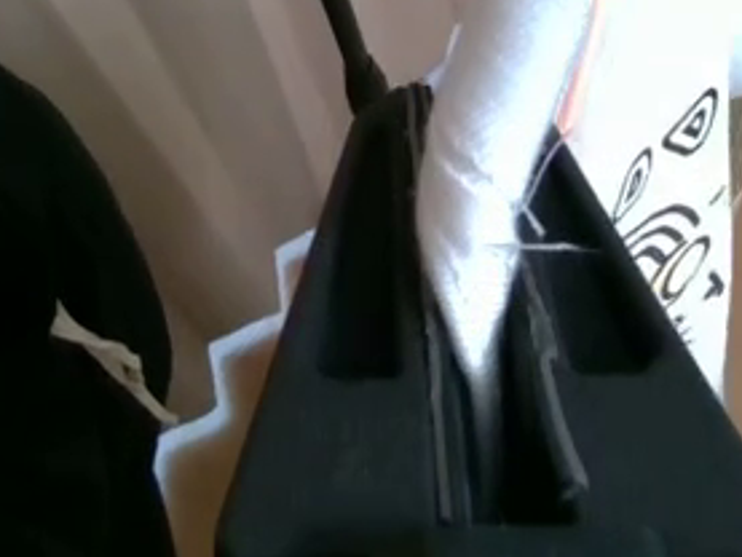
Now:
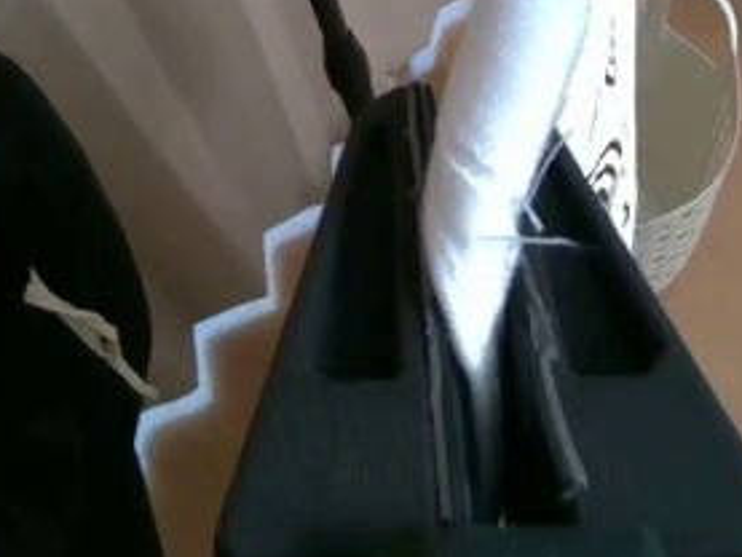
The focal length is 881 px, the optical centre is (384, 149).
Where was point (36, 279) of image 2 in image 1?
[62, 312]
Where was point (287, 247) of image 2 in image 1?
[297, 262]
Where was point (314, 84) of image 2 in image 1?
[333, 109]
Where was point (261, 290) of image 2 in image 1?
[275, 308]
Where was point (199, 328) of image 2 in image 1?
[214, 346]
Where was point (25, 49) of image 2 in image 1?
[46, 76]
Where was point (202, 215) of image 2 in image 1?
[220, 237]
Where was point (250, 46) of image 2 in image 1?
[267, 69]
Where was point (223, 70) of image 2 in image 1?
[241, 94]
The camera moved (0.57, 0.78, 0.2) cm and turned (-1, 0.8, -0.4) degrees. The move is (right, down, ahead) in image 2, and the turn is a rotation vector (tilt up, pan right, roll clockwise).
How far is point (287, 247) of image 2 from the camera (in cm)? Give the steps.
In image 1: (297, 262)
Lens distortion: small
Corrected for the turn = (297, 262) rotated by (1, -0.8, 0.4) degrees = (284, 246)
Disparity in x = 284 - 287 = -3 px, too small to triangulate
Depth by eye ≈ 141.5 cm
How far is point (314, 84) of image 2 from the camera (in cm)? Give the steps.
In image 1: (333, 109)
Lens distortion: small
Corrected for the turn = (333, 109) rotated by (1, -0.8, 0.4) degrees = (321, 93)
Disparity in y = 93 - 84 = 9 px, too small to triangulate
Depth by eye ≈ 128.6 cm
